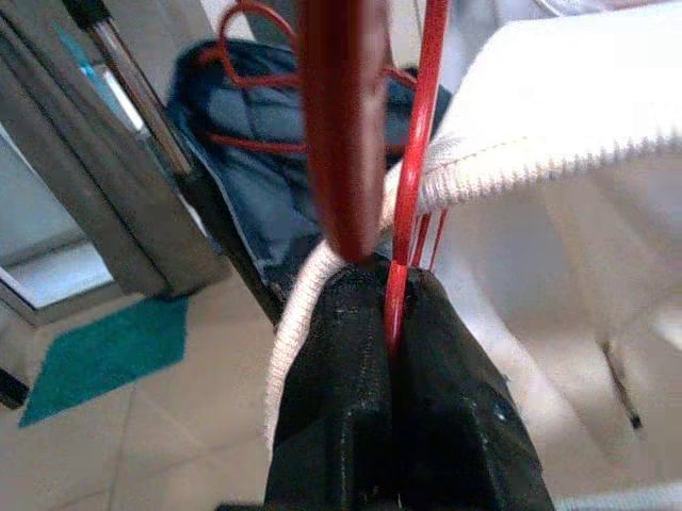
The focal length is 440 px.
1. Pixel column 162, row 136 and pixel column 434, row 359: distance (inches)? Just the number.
13.7
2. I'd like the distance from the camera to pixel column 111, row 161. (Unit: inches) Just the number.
42.3
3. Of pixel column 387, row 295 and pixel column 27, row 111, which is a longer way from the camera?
pixel column 27, row 111
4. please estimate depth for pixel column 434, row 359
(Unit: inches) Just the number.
2.4
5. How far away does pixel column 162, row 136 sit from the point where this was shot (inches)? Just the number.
13.8
